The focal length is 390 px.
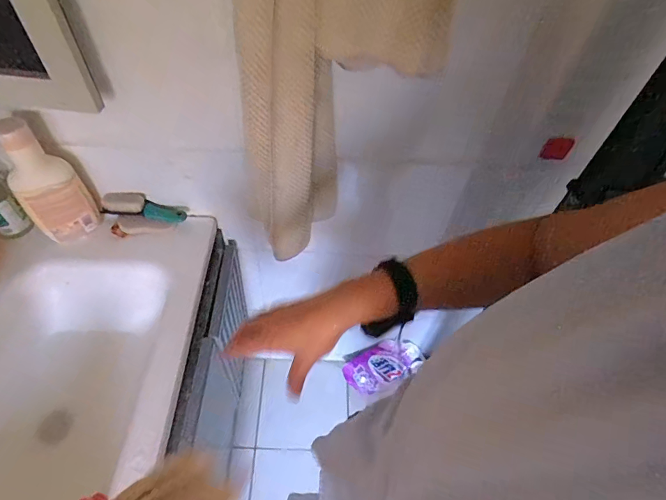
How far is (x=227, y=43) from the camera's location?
0.532 metres

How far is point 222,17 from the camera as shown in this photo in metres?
0.497

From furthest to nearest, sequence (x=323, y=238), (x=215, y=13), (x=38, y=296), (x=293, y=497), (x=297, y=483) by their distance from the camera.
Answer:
(x=297, y=483), (x=323, y=238), (x=38, y=296), (x=293, y=497), (x=215, y=13)

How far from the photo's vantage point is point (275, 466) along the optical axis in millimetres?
1228

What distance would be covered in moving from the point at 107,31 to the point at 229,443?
1.097 m

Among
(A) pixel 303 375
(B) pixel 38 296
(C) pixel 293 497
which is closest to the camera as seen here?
(A) pixel 303 375

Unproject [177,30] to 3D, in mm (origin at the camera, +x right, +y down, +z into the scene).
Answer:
(-218, -308, 537)

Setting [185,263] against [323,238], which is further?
[323,238]

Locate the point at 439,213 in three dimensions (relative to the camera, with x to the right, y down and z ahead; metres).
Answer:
(0.241, -0.084, 0.911)

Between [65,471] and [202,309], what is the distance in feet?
1.148

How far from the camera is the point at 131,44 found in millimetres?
568

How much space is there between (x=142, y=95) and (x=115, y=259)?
350mm

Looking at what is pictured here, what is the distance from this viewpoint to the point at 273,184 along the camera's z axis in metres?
0.627

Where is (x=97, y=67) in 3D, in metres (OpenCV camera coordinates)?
(-0.370, -0.287, 0.598)

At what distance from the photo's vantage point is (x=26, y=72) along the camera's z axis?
21.35 inches

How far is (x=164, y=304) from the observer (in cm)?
84.7

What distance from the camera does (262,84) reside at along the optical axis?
49.3 cm

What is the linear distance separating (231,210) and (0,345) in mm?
482

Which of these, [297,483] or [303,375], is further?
[297,483]

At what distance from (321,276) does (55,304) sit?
0.593 m

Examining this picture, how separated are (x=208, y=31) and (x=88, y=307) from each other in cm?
58.2

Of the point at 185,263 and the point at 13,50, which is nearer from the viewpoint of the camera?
the point at 13,50

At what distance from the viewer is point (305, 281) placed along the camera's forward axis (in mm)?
1057
